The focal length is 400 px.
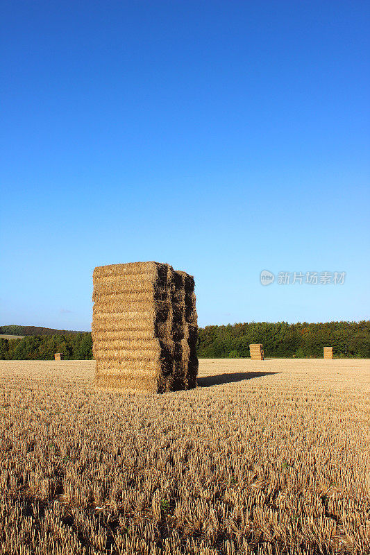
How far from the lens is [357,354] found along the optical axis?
1542 inches

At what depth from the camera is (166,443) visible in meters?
5.20

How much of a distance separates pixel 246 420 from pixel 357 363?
995 inches

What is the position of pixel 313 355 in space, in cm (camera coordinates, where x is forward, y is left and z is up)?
(4012, -1296, -788)

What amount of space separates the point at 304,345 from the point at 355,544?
131ft

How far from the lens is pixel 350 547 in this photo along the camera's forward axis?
9.51ft

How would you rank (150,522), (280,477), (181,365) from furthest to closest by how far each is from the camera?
(181,365) → (280,477) → (150,522)

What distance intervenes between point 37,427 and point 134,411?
1.94 metres

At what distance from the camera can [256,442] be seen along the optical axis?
524 centimetres

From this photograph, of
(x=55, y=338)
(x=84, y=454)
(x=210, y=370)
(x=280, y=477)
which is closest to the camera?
(x=280, y=477)

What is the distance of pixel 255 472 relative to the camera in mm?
4180

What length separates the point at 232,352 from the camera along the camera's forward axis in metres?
40.7

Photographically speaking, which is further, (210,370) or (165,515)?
(210,370)

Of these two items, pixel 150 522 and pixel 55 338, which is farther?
pixel 55 338

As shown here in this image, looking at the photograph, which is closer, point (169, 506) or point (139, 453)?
point (169, 506)

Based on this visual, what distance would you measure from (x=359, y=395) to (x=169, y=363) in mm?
5032

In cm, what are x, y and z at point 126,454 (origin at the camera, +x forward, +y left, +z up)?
(469, 69, -209)

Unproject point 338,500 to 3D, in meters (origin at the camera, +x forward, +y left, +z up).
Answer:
(3.53, -1.36, -1.98)

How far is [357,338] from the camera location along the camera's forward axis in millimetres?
38812

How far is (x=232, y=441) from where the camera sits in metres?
5.27

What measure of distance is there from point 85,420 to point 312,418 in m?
3.94

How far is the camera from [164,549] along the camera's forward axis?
2787 millimetres

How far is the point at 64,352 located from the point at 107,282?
33508mm
